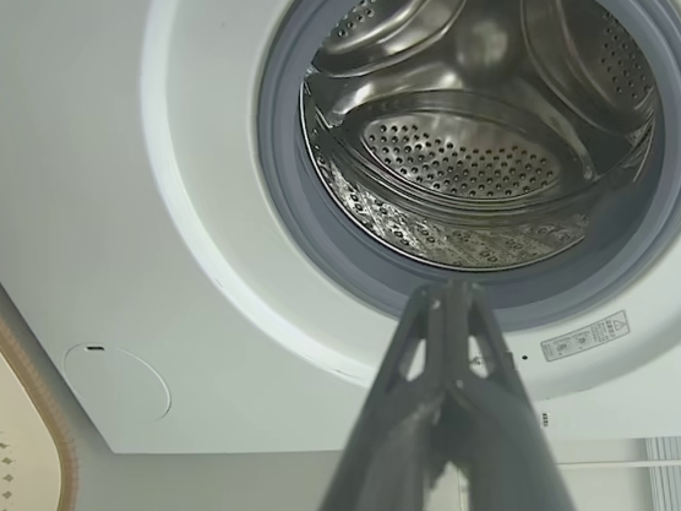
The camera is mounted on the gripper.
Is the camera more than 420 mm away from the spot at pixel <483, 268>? Yes
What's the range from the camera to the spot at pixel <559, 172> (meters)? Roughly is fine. ~0.84 m
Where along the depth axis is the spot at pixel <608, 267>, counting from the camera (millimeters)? ~480 mm
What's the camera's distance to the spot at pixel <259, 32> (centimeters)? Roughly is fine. ~45 cm
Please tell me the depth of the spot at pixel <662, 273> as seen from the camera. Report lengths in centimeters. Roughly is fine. ~47 cm
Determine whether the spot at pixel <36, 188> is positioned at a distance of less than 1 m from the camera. Yes
